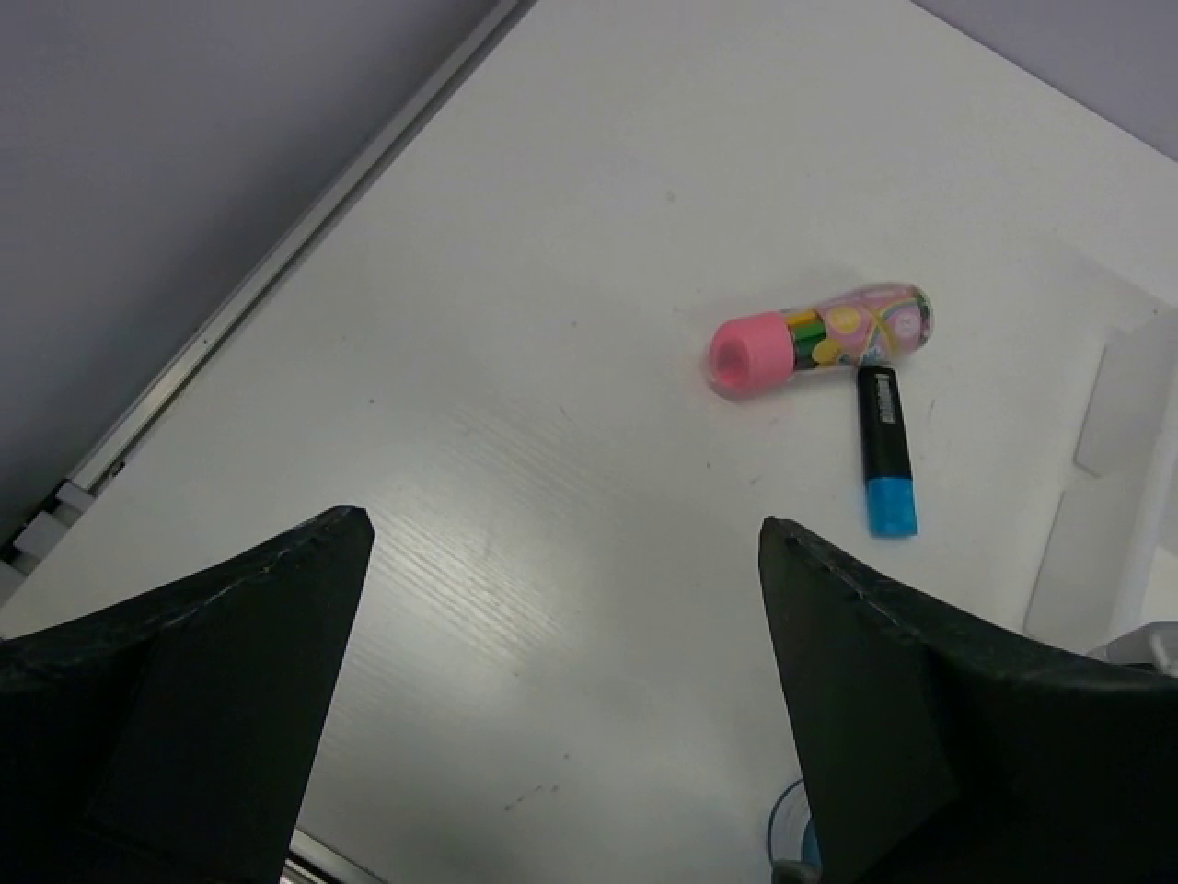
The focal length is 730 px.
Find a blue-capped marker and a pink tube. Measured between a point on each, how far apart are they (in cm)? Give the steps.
Blue-capped marker: at (880, 415), depth ≈ 43.2 cm
Pink tube: at (877, 323), depth ≈ 41.5 cm
Offset in the image plane ≈ 5.3 cm
Depth offset = 43.2 - 41.5 = 1.7 cm
Total distance = sqrt(offset in the image plane^2 + depth offset^2) = sqrt(5.3^2 + 1.7^2) = 5.6 cm
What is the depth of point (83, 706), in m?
0.068
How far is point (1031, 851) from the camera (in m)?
0.062
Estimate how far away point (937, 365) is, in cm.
46.5
